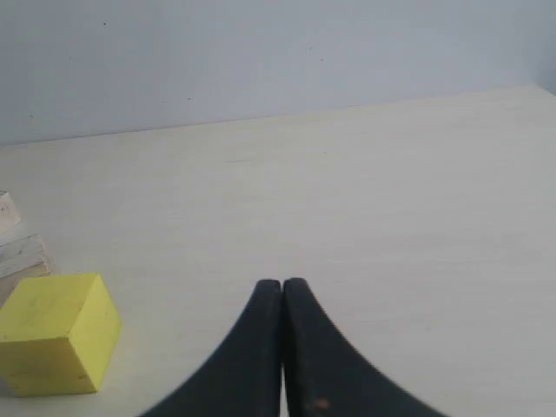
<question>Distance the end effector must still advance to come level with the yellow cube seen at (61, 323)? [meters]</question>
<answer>0.130 m along the approach axis.</answer>
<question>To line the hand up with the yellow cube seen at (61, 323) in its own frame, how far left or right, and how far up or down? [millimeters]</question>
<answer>It's 138 mm left and 102 mm down in the gripper's frame.</answer>
